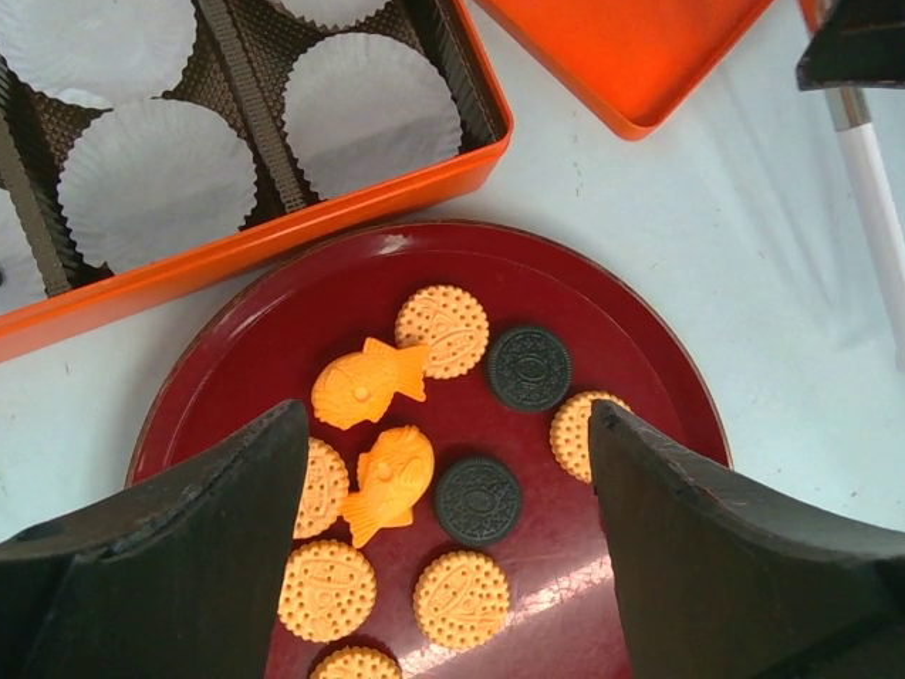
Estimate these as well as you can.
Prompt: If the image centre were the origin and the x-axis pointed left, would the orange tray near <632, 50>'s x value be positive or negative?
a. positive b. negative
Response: b

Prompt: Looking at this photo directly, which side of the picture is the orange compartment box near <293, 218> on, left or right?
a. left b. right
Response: a

